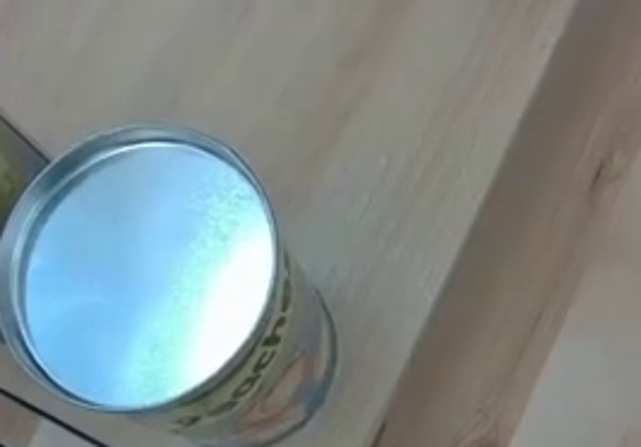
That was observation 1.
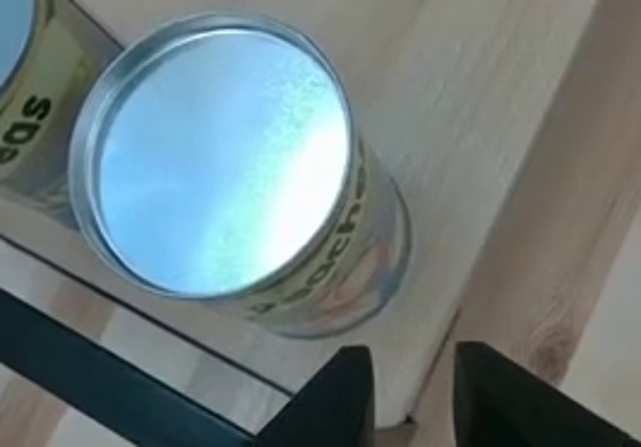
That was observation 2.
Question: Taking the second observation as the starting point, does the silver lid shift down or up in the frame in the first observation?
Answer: down

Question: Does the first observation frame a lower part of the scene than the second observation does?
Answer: no

